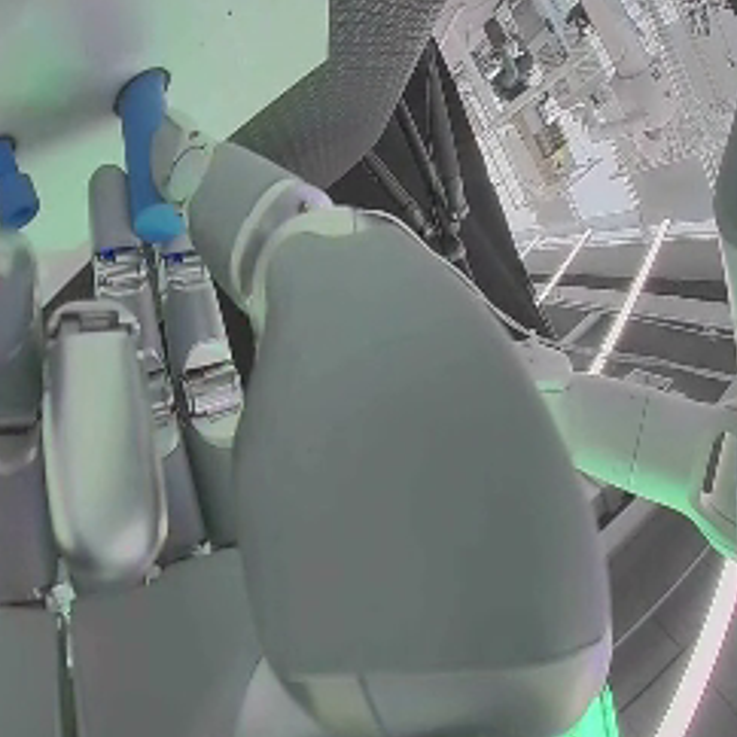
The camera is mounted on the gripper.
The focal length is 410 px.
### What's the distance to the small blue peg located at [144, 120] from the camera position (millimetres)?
roughly 101 mm

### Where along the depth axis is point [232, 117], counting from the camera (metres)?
roughly 0.191 m

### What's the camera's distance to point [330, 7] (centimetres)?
roughly 16.1 cm

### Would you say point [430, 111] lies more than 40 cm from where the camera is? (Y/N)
Y

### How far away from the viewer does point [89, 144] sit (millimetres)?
roughly 112 mm

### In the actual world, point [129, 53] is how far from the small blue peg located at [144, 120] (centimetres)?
roughly 1.8 cm

